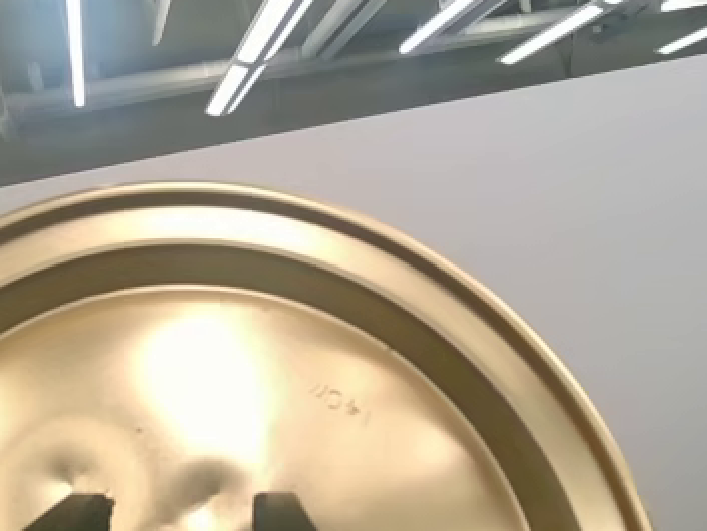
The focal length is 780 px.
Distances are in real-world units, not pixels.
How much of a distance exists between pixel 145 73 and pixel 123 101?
217 mm

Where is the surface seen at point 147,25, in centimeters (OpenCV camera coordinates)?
(-101.5, -117.3, 382.3)

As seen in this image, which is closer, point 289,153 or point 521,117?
point 289,153

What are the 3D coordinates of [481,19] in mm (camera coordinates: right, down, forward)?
(679, -1329, 4452)

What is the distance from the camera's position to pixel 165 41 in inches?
152.48

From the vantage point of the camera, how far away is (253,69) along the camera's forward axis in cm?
391.1

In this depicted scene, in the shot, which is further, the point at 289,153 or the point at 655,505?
the point at 655,505

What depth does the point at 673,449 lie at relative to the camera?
52.5cm

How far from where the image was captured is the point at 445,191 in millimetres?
489

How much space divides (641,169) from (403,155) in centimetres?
16.4

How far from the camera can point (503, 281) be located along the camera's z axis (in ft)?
1.623

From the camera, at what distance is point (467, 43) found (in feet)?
15.042

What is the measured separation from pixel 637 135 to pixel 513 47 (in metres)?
4.355

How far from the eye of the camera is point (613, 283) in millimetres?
519

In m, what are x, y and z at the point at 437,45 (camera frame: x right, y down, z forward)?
(0.449, -1.212, 4.509)

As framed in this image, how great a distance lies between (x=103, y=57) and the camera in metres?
3.804

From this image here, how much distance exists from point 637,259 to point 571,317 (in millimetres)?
61

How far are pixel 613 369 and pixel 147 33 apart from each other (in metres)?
3.721

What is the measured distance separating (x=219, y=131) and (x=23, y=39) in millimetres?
1099

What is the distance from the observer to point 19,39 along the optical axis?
11.782 feet
